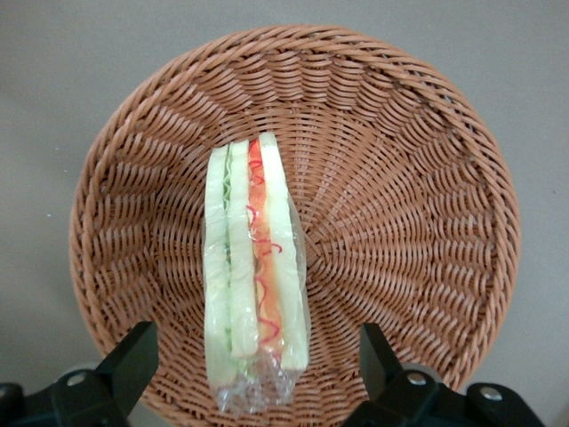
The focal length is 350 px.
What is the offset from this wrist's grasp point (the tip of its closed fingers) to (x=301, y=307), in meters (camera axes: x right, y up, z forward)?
(0.020, 0.008, 0.008)

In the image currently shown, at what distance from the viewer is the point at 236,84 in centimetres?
22.2

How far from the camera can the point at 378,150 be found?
253mm

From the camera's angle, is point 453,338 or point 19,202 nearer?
point 453,338

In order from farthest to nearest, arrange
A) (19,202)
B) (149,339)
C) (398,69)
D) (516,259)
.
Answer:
1. (19,202)
2. (516,259)
3. (398,69)
4. (149,339)

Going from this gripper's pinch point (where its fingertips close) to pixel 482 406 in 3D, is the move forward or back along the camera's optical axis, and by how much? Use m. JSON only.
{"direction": "back", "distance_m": 0.073}

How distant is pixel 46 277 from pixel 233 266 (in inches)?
7.72

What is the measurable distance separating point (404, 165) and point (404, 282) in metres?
0.091

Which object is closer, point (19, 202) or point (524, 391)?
point (19, 202)

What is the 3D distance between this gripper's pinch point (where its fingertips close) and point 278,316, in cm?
1.0

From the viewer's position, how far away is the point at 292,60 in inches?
8.27

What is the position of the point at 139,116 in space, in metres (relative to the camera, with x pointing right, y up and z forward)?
(-0.089, 0.061, 0.206)

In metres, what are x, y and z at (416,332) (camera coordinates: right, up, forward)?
(0.101, -0.089, 0.269)

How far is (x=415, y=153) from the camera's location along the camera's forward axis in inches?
9.80

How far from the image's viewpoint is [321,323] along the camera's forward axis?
0.913 ft

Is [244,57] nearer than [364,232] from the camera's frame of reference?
Yes

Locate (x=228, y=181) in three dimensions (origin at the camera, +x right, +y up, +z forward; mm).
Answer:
(-37, 23, 214)

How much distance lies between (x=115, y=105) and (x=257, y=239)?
0.163 metres

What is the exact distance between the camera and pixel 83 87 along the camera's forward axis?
0.831ft

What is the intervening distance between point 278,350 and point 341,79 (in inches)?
6.54

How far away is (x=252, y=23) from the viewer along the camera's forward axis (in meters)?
0.248

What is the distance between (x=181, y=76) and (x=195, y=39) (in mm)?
68

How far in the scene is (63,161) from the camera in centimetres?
26.3

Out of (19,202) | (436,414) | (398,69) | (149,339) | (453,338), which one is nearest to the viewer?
(436,414)

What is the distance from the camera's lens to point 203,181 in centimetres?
25.7

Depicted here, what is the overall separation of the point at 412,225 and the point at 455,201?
0.118ft

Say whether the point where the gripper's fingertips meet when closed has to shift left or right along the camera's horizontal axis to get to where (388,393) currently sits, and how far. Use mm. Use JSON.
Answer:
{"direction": "right", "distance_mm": 41}
